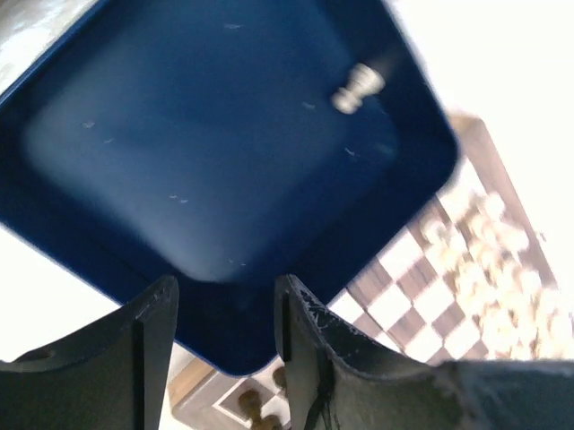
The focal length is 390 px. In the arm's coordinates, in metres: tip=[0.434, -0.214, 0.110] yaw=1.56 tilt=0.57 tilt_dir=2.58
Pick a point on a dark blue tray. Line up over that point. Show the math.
Dark blue tray: at (165, 156)
Where the gripper would land: (188, 210)
Offset right in the picture ~ -0.011 m
Offset up in the picture ~ 0.033 m
Picture right, in the arm's axes = (cos(yaw), sin(yaw)) = (cos(1.56), sin(1.56)) = (0.011, 1.000)
Picture up, in the arm's axes = (-sin(yaw), cos(yaw)) = (-1.000, 0.011)
Move = offset right * picture right + offset up * picture up = -0.011 * (0.011, 1.000) + 0.033 * (-1.000, 0.011) = (-0.033, -0.011) m
Goal = tip + move = (0.434, -0.214) + (-0.033, -0.011) = (0.401, -0.225) m
Length of the move = sqrt((-0.033)**2 + (-0.011)**2) = 0.035 m
Already lined up (within 0.02 m)? 0.035 >= 0.02, so no
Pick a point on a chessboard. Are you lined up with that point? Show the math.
Chessboard: at (400, 304)
Where the gripper would land: (188, 210)
Offset right in the picture ~ 0.147 m
Offset up in the picture ~ -0.079 m
Picture right, in the arm's axes = (cos(yaw), sin(yaw)) = (cos(1.56), sin(1.56)) = (0.011, 1.000)
Picture up, in the arm's axes = (-sin(yaw), cos(yaw)) = (-1.000, 0.011)
Move = offset right * picture right + offset up * picture up = 0.147 * (0.011, 1.000) + (-0.079) * (-1.000, 0.011) = (0.081, 0.146) m
Goal = tip + move = (0.434, -0.214) + (0.081, 0.146) = (0.515, -0.068) m
Length of the move = sqrt(0.081**2 + 0.146**2) = 0.167 m
Lined up (within 0.02 m)? 0.167 >= 0.02, so no
